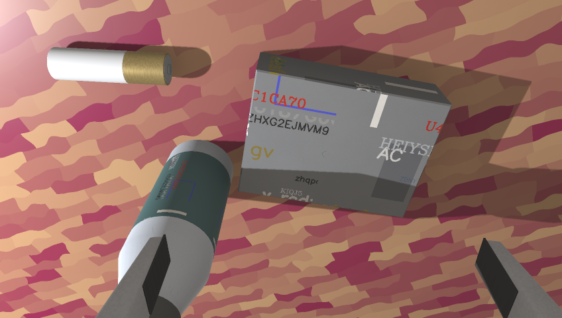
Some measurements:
* **the battery @ (110, 65) z distance from camera (inches):** 8.7
* **point (450, 151) vs the bottle @ (184, 222) closest:** bottle @ (184, 222)
* **point (407, 178) depth value (inches):** 9.4
* **camera range to the box @ (338, 135) (inches):** 8.8
* **camera range to point (532, 13) (inches):** 8.6
* **depth margin point (36, 198) over point (101, 100) (inches):** 1.7
* **which farther point (413, 33) vs point (8, 199):** point (8, 199)
